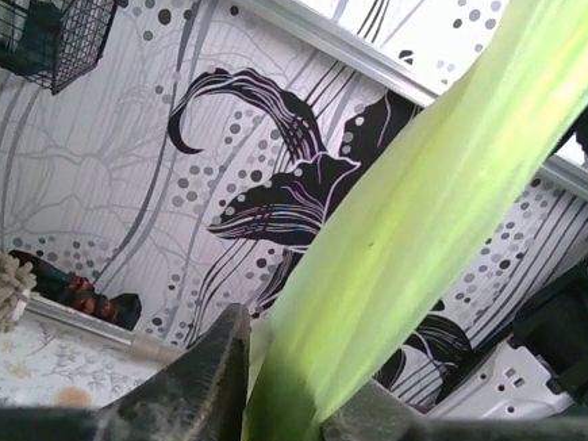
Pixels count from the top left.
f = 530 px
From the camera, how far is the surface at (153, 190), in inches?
27.0

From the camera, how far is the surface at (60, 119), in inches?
25.4

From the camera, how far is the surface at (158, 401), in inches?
3.2

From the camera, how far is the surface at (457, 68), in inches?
23.9

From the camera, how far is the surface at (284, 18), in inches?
23.0

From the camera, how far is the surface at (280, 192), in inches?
27.0

